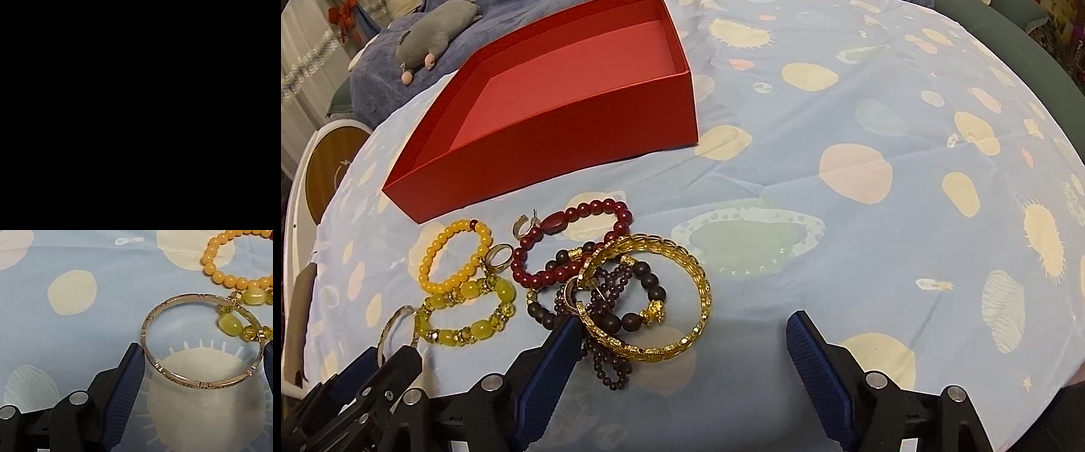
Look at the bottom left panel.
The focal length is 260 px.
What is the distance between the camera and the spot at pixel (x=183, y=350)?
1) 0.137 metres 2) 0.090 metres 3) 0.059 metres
1) 0.137 metres
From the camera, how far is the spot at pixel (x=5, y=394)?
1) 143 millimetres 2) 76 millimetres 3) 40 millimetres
1) 143 millimetres
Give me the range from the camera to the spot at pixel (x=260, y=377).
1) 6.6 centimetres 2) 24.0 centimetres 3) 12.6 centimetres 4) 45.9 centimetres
3) 12.6 centimetres
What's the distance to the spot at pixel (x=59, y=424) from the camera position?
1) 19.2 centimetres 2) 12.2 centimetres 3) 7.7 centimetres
3) 7.7 centimetres
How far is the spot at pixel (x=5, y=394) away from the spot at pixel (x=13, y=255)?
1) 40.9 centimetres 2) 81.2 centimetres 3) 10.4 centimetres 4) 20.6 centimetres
3) 10.4 centimetres
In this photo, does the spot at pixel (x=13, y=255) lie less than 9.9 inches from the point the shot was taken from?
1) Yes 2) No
1) Yes
